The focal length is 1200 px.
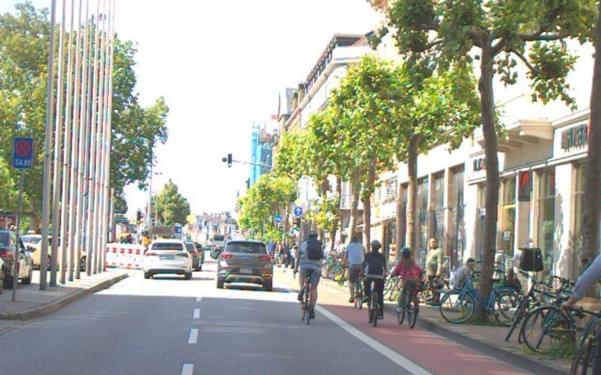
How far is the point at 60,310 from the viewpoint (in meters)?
25.5

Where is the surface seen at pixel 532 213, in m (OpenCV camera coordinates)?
(7.17, 0.77, 37.71)

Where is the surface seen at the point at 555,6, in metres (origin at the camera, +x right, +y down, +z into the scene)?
(4.16, -2.81, 20.03)

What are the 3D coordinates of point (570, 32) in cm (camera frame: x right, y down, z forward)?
(534, -293, 2429)

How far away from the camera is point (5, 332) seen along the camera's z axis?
764 inches

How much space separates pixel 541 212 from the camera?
37.6 m

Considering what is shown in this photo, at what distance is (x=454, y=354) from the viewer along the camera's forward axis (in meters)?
18.3

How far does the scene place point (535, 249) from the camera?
119ft

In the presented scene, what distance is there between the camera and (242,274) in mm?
36926

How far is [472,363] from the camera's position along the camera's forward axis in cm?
1702

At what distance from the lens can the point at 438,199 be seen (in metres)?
54.5

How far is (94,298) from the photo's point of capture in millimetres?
30486
